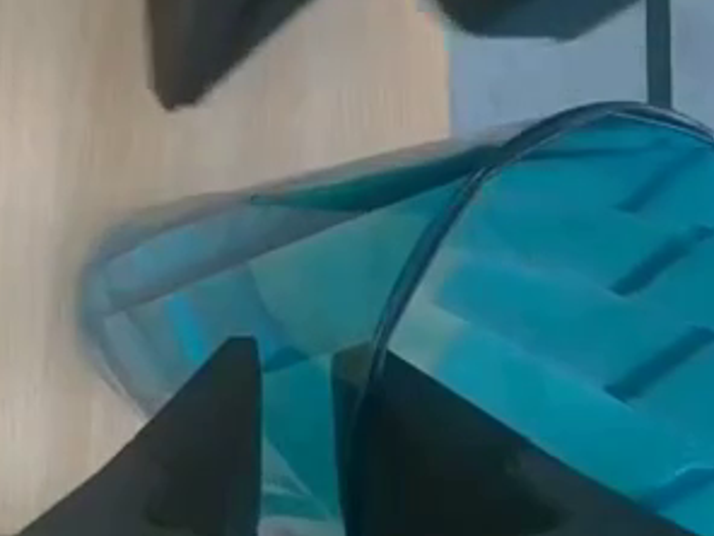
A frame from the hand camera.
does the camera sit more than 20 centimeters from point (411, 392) no
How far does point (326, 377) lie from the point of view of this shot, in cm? 9.5 centimeters
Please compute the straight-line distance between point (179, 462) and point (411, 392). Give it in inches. 1.2 inches
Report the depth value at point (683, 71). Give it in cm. 182.2 centimeters
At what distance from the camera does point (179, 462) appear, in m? 0.069 meters
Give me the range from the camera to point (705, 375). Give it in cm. 14.2 centimeters
